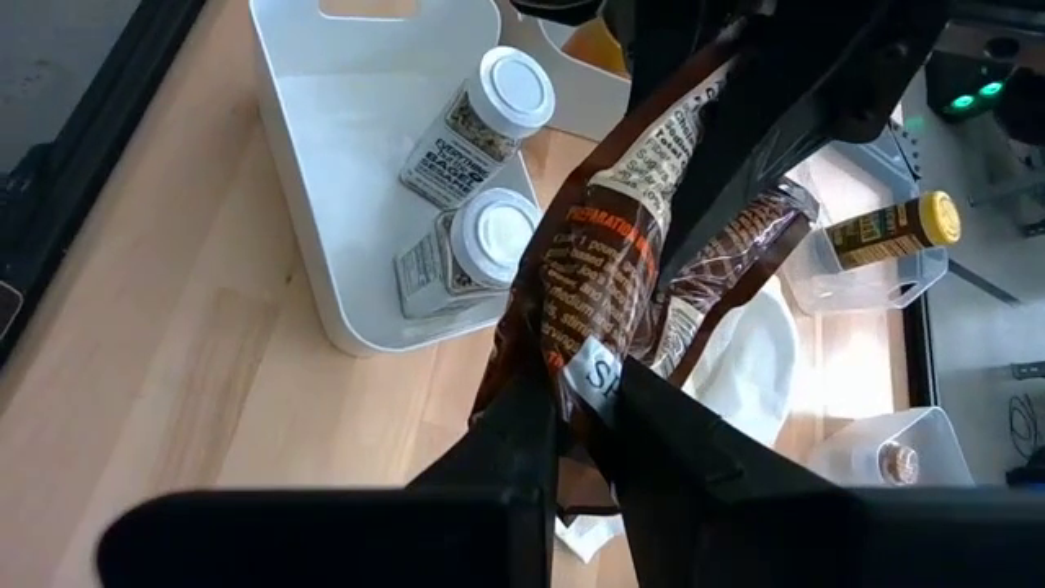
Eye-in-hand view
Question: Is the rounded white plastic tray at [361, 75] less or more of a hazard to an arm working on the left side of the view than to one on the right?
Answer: More

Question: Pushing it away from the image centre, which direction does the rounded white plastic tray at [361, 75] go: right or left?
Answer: Left

